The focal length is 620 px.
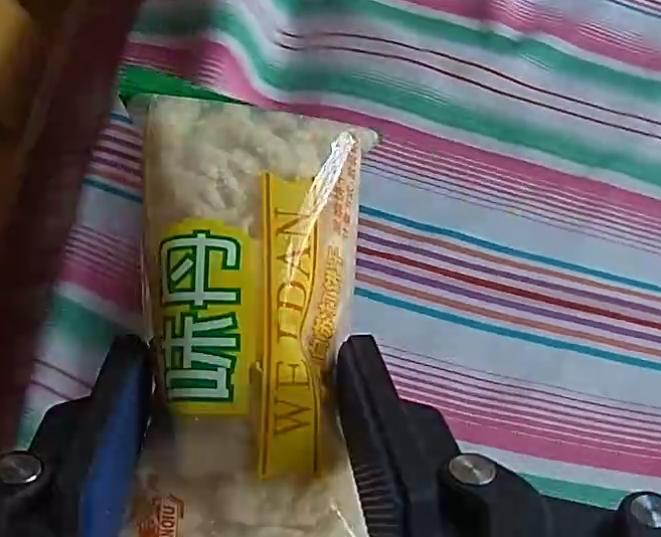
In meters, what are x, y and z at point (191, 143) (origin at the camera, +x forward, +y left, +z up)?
(0.115, 0.027, 0.024)

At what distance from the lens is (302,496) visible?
0.112 meters

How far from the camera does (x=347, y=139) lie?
4.93 inches

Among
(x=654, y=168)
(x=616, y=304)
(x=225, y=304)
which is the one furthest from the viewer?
(x=654, y=168)

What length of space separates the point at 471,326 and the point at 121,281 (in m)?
0.123

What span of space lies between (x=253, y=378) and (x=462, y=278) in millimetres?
120

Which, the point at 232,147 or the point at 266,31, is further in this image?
the point at 266,31

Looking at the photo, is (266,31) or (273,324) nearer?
(273,324)

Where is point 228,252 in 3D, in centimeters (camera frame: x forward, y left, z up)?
(11.1, 1.8, 0.3)

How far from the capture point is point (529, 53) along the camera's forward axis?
24.9 cm

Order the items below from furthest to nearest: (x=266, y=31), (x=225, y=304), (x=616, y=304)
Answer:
(x=266, y=31) > (x=616, y=304) > (x=225, y=304)

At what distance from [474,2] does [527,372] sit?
0.543ft

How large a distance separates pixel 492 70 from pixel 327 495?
0.193 m

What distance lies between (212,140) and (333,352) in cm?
4.7

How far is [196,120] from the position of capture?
117 millimetres

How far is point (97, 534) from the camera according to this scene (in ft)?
0.240

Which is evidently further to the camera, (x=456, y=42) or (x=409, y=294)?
(x=456, y=42)

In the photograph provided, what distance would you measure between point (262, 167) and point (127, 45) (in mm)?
174

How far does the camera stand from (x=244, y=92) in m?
0.236

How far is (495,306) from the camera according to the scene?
0.209m

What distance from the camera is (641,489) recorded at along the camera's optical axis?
18.6 centimetres

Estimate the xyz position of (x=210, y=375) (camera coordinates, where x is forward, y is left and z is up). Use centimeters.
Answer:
(10.8, 2.1, -1.9)

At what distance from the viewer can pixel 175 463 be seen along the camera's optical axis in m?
0.109
